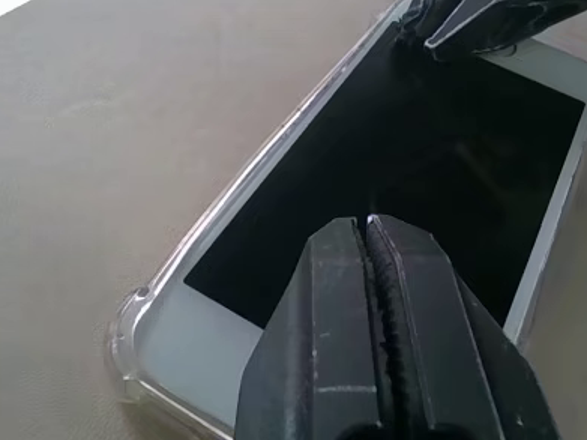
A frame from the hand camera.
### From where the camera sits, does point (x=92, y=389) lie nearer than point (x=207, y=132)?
yes

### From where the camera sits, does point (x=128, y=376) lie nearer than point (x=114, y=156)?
yes

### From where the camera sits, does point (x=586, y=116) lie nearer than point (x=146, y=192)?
no

